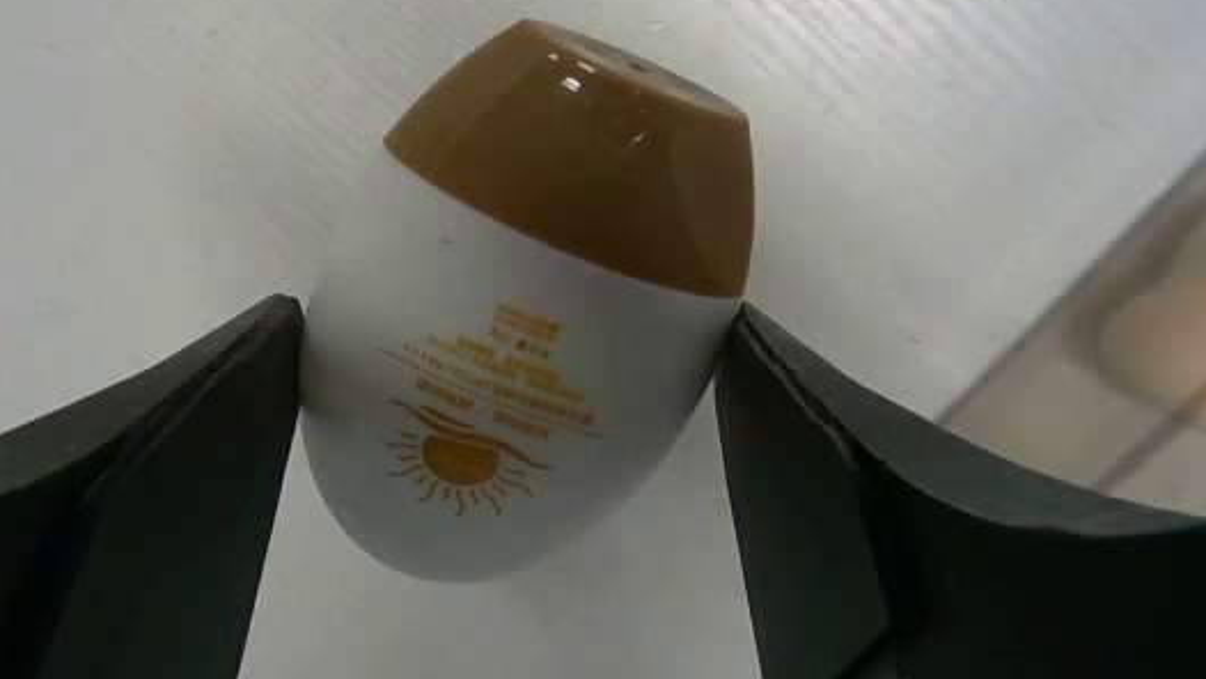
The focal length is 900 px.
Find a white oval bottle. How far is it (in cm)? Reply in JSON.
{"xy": [526, 306], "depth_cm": 11.6}
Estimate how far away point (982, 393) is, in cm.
22.9
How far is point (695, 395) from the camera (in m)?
0.135
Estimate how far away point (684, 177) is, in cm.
11.4
